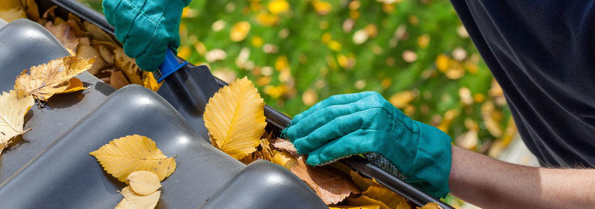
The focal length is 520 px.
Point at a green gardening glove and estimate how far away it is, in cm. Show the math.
Location: (373, 139)
Opposite edges: (295, 116), (450, 162)
Span in pixels = √((450 - 295)² + (162 - 116)²) = 162 px
Physical span ≈ 19.6 cm
Depth = focal length · physical span / span in pixels = 520 · 19.6 / 162 = 62.9 cm
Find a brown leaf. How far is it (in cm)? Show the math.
Location: (51, 76)
Opposite edges: (15, 89), (94, 59)
Span in pixels = √((94 - 15)² + (89 - 59)²) = 85 px
Physical span ≈ 10.2 cm
Depth = focal length · physical span / span in pixels = 520 · 10.2 / 85 = 62.4 cm
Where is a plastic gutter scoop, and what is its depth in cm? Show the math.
Location: (168, 67)
Opposite edges: (156, 79), (175, 58)
Span in pixels = √((175 - 156)² + (79 - 58)²) = 28 px
Physical span ≈ 3.9 cm
Depth = focal length · physical span / span in pixels = 520 · 3.9 / 28 = 72.4 cm
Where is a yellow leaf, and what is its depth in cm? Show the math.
Location: (134, 157)
Opposite edges: (89, 153), (175, 162)
Span in pixels = √((175 - 89)² + (162 - 153)²) = 86 px
Physical span ≈ 9.1 cm
Depth = focal length · physical span / span in pixels = 520 · 9.1 / 86 = 55.0 cm
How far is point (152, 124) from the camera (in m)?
0.570
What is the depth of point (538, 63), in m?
0.714
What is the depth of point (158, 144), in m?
0.569
